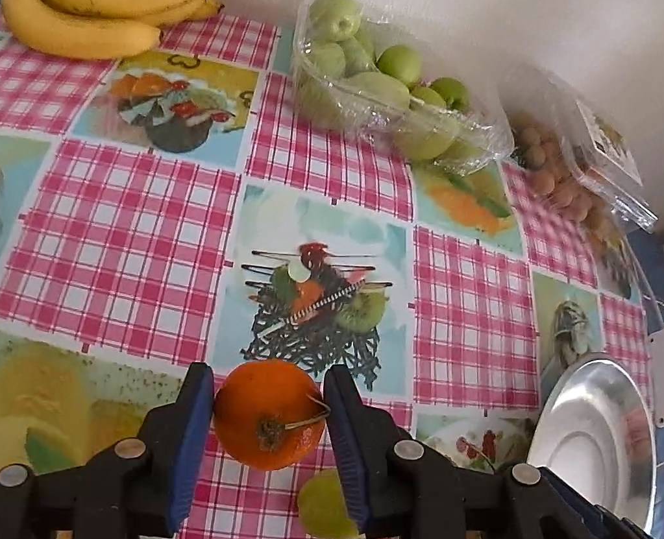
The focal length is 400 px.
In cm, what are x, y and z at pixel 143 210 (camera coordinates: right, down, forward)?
(-10.6, -3.4, 20.7)

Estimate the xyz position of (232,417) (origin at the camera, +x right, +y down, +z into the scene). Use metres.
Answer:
(-0.028, 0.044, 0.108)

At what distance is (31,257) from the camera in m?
0.170

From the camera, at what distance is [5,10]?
0.190m

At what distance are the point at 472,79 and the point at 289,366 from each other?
34.4 centimetres

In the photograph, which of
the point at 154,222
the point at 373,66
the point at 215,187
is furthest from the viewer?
the point at 373,66

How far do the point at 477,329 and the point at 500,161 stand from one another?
0.199m

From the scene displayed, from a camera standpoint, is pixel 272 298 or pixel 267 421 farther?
pixel 272 298

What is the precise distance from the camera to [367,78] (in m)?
0.275

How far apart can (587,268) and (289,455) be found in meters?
0.377

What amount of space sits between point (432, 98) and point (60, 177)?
0.948 ft

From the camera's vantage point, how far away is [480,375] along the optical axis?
0.253 meters

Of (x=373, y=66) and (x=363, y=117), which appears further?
(x=373, y=66)

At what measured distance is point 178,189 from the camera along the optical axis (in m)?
0.220

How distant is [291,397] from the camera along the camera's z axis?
11.1cm

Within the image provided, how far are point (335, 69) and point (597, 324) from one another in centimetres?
33.7

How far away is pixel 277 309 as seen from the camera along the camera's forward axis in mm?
216

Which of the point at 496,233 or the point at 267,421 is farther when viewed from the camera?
the point at 496,233

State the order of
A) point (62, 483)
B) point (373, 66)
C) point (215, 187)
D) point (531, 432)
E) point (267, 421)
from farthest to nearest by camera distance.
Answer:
point (373, 66) → point (531, 432) → point (215, 187) → point (267, 421) → point (62, 483)

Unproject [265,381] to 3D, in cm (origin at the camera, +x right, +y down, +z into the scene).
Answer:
(-1.9, 3.3, 11.3)

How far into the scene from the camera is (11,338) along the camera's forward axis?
15.0cm

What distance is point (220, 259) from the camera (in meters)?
0.215

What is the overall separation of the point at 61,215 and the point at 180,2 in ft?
0.590
